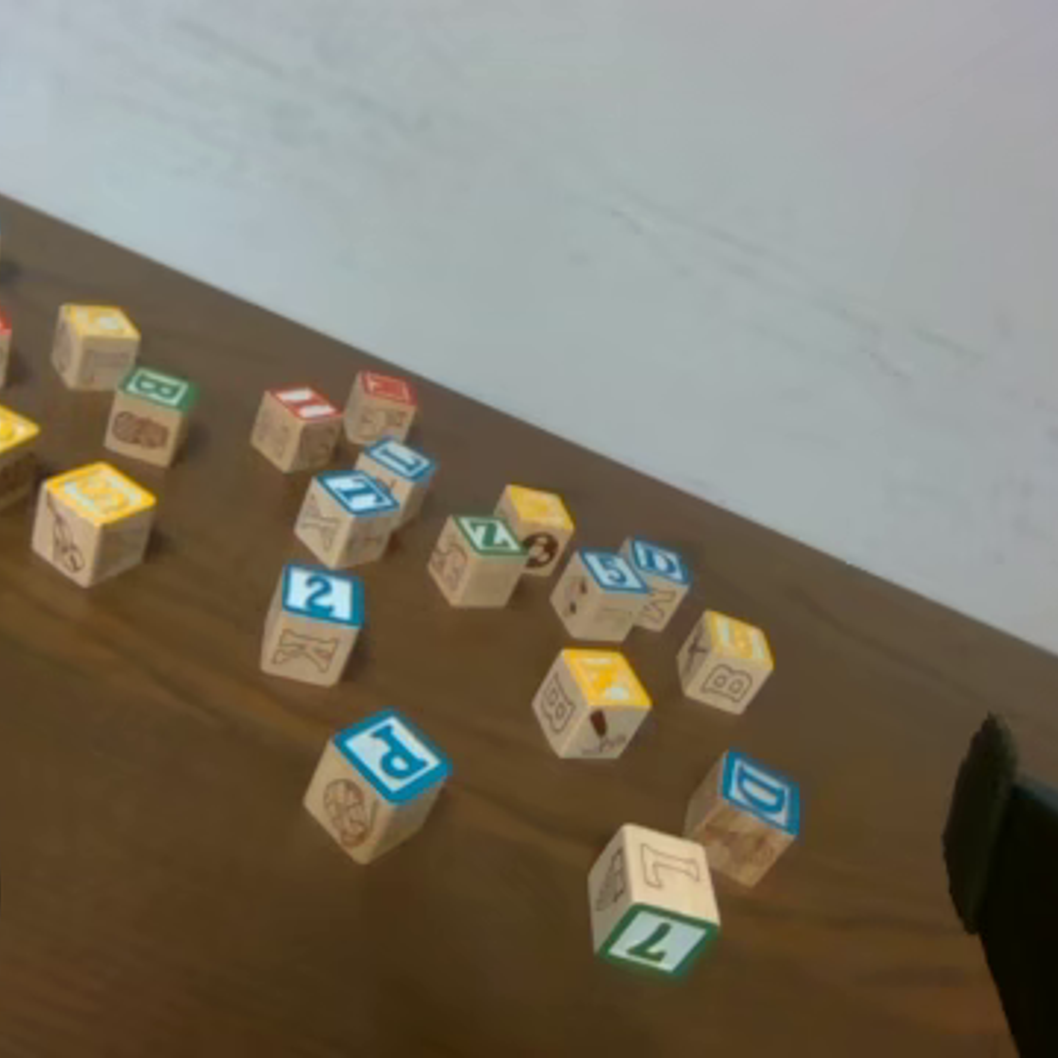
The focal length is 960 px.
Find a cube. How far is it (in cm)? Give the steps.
Location: (383, 774)
Endpoints: (329, 830), (422, 736)
Size in the image = √((422 − 329)² + (830 − 736)²) = 132 px
True size ≈ 4.1 cm
Distance = focal length × true size ÷ size in the image = 960 × 4.1 ÷ 132 = 29.8 cm
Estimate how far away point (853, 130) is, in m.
0.518
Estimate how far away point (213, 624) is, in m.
0.360
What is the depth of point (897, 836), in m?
0.414
